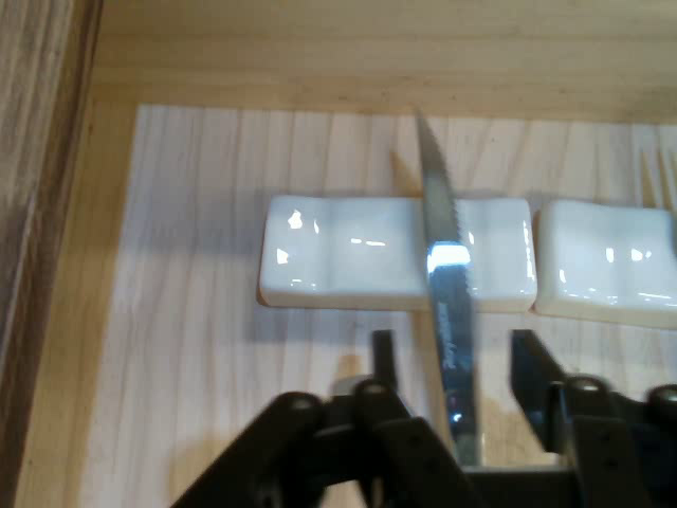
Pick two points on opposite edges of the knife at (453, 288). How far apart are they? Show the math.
Actual span: about 1.4 cm
Endpoints: (430, 290), (467, 287)
Span in the image = sqrt((467 - 430)^2 + (290 - 287)^2) = 37 px
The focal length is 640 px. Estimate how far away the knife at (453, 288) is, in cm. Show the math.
Depth = focal length * actual span / span in the image = 640 * 1.4 / 37 = 24.2 cm
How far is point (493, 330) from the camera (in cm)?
26.2
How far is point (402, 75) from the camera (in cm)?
25.4
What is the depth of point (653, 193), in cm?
27.1
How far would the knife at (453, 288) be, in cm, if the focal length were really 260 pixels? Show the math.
Depth = focal length * actual span / span in the image = 260 * 1.4 / 37 = 9.8 cm
